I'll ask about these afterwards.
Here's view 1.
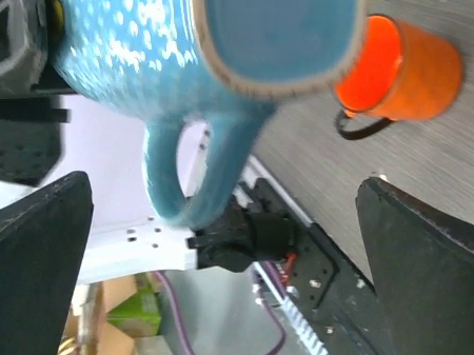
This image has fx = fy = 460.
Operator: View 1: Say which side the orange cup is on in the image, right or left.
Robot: right
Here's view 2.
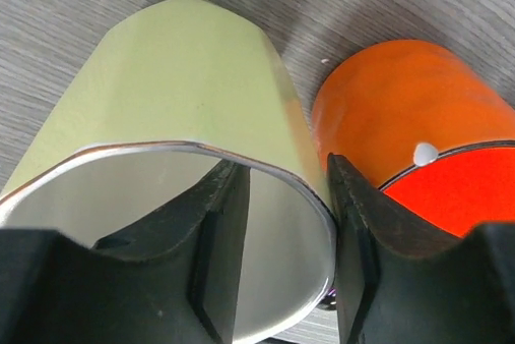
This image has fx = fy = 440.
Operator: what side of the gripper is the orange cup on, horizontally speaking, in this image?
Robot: right
